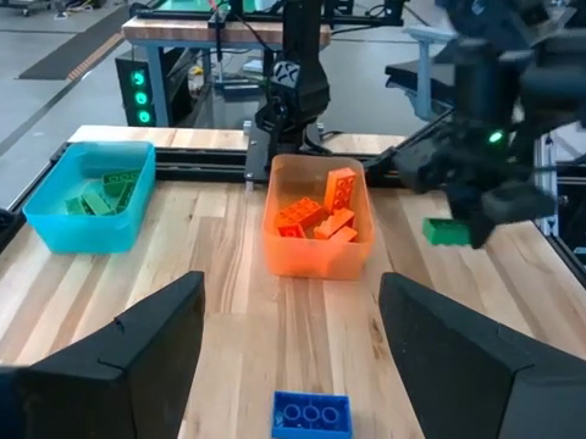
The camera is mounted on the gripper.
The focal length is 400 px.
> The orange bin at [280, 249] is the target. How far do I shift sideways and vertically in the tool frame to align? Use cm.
Right: 0.7 cm and down: 12.5 cm
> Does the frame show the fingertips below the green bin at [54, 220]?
Yes
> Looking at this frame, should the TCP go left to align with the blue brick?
No
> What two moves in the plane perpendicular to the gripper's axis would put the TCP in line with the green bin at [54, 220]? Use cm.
Left: 25.9 cm and down: 10.0 cm
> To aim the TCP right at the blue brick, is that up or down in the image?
Down
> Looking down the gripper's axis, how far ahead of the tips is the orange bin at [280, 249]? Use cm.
About 31.4 cm
